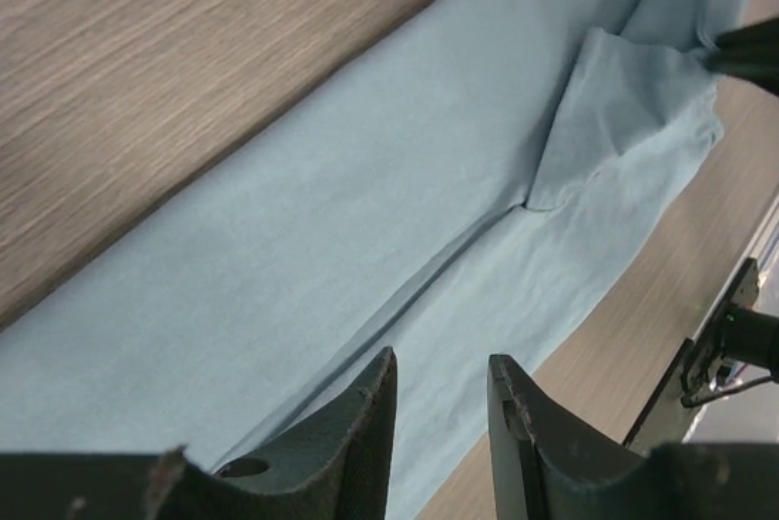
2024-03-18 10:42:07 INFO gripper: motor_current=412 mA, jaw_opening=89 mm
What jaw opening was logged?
The logged jaw opening was 89 mm.
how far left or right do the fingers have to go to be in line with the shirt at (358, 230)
left by 4.5 centimeters
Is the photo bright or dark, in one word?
Bright
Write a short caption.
Robot gripper over pale blue cloth on a wooden surface.
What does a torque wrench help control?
How tightly a bolt is fastened
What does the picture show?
A dark two-fingered gripper is above a light blue piece of fabric lying partly folded on a wood-grain surface.
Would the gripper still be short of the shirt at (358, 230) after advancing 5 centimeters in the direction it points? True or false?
true
